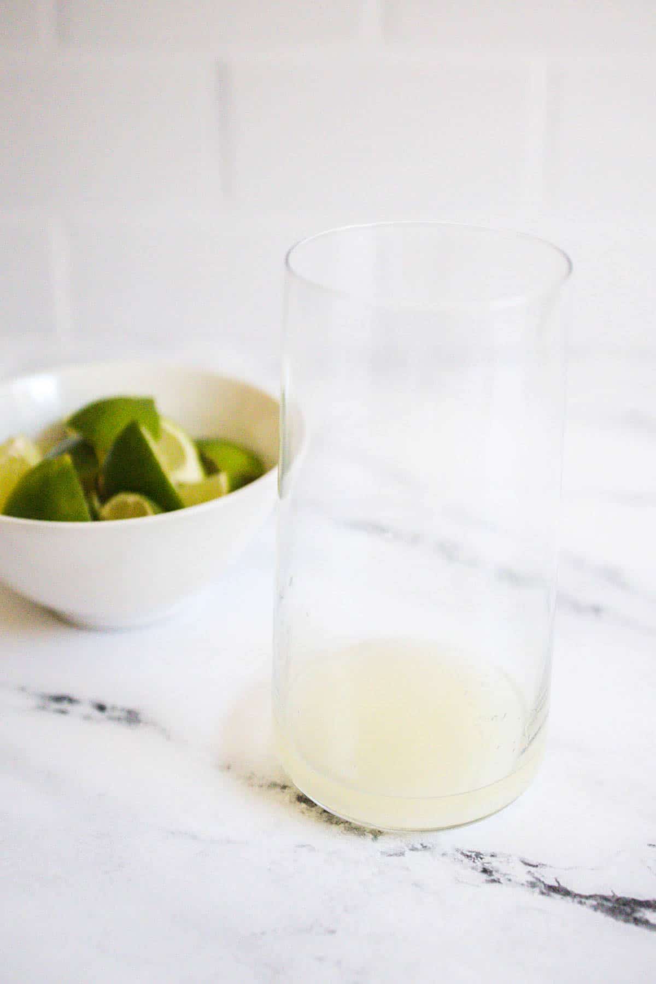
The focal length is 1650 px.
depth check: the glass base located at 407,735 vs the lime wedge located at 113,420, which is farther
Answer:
The lime wedge.
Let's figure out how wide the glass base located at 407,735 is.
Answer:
7.3 centimetres.
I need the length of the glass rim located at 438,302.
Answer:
7.2 centimetres.
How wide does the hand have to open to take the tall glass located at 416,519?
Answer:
7.4 centimetres.
